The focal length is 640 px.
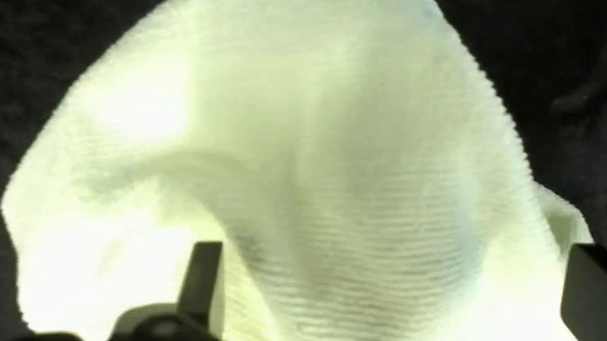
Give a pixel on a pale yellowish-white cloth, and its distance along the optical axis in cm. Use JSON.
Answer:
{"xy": [308, 120], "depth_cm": 17.2}

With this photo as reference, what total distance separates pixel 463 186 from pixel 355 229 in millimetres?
31

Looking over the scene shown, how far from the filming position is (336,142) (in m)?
0.170

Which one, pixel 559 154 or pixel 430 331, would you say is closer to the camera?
pixel 430 331

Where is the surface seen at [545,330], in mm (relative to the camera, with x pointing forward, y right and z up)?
(179, 67, -44)

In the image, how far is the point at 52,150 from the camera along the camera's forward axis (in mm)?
183

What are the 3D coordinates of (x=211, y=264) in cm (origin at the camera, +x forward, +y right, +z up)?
(14.2, -2.1, -2.1)

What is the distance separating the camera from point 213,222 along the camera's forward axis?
161 millimetres

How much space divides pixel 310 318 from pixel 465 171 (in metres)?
0.057

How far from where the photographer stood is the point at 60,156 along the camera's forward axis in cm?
18.1

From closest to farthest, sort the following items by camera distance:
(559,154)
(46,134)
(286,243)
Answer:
(286,243) < (46,134) < (559,154)

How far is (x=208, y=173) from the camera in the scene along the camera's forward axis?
16.8cm

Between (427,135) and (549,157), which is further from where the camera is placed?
(549,157)

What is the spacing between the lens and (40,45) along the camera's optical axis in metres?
0.209

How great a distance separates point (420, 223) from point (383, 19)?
2.18 inches

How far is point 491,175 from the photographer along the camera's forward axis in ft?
0.569

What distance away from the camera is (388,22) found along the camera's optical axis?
0.564ft

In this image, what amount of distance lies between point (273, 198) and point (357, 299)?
3.4cm
